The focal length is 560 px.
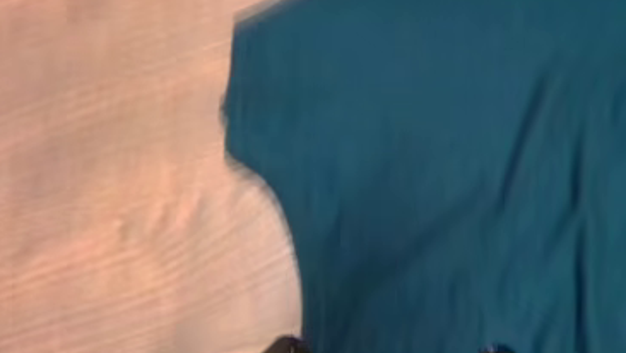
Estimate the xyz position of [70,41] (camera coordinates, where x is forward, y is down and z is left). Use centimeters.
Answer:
(48.7, -11.1, 19.5)

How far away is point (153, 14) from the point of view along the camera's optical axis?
0.477 m

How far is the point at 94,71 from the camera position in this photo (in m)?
0.480

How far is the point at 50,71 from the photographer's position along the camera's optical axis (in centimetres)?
48.7

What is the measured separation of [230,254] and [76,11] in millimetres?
241

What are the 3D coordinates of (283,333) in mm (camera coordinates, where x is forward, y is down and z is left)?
(429, 118, 21)

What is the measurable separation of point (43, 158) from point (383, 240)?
0.281 metres

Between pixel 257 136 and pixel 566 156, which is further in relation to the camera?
pixel 257 136

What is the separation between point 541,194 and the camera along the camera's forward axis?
1.320 feet

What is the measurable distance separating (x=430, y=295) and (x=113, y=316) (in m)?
0.243

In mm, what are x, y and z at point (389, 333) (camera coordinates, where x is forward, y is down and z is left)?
(412, 116, -58)

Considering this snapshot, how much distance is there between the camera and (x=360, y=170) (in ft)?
1.410

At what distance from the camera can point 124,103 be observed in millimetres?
472

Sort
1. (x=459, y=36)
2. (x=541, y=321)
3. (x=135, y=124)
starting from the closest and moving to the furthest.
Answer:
1. (x=541, y=321)
2. (x=459, y=36)
3. (x=135, y=124)

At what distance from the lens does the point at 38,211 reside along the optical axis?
475 millimetres

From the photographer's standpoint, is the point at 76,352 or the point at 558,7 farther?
the point at 76,352

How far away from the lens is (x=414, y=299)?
41.1 centimetres

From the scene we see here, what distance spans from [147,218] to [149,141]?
61 millimetres

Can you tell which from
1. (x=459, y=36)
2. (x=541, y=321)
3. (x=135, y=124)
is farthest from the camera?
(x=135, y=124)

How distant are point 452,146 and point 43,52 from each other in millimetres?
343

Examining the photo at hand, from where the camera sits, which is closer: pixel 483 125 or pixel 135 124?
pixel 483 125

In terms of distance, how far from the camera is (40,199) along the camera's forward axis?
0.476 m

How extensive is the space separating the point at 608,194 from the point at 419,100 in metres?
0.161
